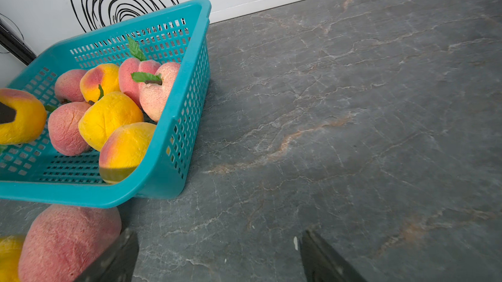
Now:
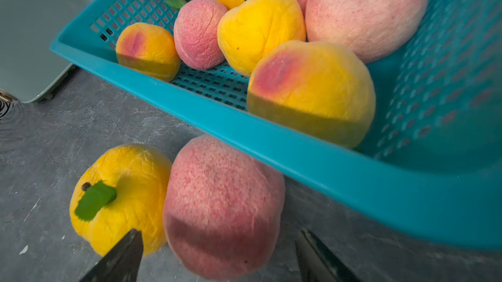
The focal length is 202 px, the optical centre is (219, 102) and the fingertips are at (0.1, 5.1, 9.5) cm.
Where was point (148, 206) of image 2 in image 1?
[11, 271]
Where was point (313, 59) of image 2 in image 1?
[121, 136]
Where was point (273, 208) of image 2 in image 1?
[92, 234]
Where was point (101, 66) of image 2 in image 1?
out of view
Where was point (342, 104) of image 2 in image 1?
[137, 156]
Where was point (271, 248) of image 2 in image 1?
[93, 259]
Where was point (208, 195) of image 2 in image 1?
[44, 240]
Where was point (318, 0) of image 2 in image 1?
[141, 95]
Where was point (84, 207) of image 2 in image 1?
out of view
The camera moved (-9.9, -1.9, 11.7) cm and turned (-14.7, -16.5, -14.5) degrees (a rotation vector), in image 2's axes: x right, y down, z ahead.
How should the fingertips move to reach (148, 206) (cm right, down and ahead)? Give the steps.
Match in image 1: (11, 271)
Lens distortion: small, but non-square pixels can throw off triangulation
Estimated depth ≈ 13.1 cm
Right of the camera ≈ -4.6 cm
Down from the camera ≈ 6.3 cm
From the fingertips = (right, down, depth) - fingertips = (-4.6, 6.3, 13.1) - (0.1, 5.1, 9.5) = (-4.7, 1.2, 3.6) cm
Between the fingers? no
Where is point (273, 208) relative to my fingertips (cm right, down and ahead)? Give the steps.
Match in image 1: (92, 234)
Lens distortion: small
Corrected for the turn = (92, 234) rotated by (14.7, 16.5, 14.5) degrees = (154, 138)
Disparity in x = 154 - 273 = -119 px
Pixels from centre = 154 - 219 = -65 px
Depth = (focal length · move right - pixels from centre · move ahead) / disparity = (202 · (-9.9) - (-65) · 11.7) / (-119) = (-1999.8 - (-760.5)) / (-119) = -1239.3 / (-119) = 10.4 cm
Right of the camera ≈ 2.8 cm
Down from the camera ≈ 5.1 cm
From the fingertips = (right, down, depth) - fingertips = (2.8, 5.1, 10.4) - (0.1, 5.1, 9.5) = (2.7, 0.0, 0.9) cm
Between the fingers? maybe
